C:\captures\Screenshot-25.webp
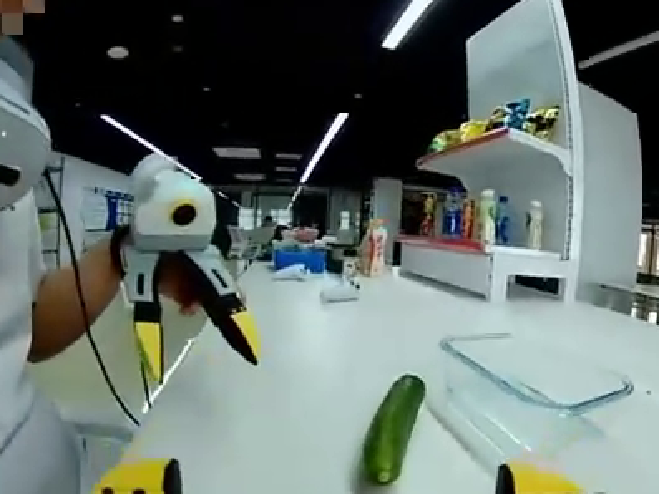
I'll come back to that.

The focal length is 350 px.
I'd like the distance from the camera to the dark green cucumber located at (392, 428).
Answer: ~21.9 centimetres.
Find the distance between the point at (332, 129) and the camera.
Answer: ~512.8 centimetres.
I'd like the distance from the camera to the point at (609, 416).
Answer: ~25.3 centimetres.
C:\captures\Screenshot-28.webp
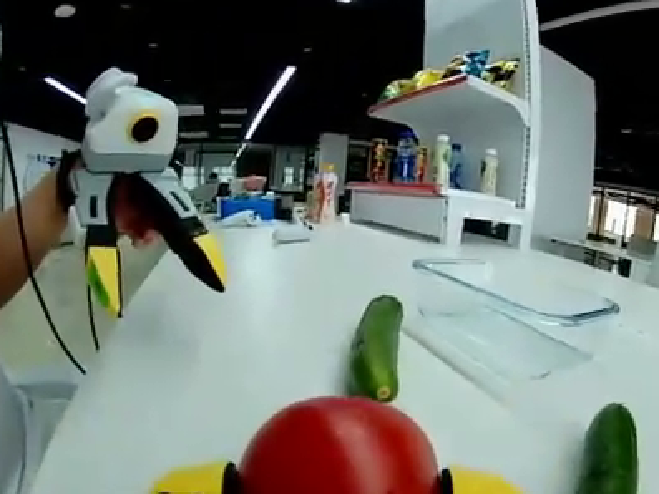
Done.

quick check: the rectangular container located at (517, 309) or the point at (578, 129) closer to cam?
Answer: The rectangular container located at (517, 309).
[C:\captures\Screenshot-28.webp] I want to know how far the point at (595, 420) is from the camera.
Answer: ~13.5 centimetres.
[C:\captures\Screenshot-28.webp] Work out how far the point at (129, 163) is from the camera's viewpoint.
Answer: ~24.5 centimetres.
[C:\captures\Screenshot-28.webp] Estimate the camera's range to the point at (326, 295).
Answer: ~42.1 centimetres.
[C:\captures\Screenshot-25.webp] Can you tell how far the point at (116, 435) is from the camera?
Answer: ~34.6 centimetres.
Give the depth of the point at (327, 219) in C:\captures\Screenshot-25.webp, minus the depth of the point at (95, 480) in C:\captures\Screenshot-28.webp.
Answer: 628.3 centimetres.
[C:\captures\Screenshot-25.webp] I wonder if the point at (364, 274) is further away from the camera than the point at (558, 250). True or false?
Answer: True.
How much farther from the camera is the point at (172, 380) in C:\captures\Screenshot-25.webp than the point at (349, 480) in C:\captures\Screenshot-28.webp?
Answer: 28.1 centimetres.
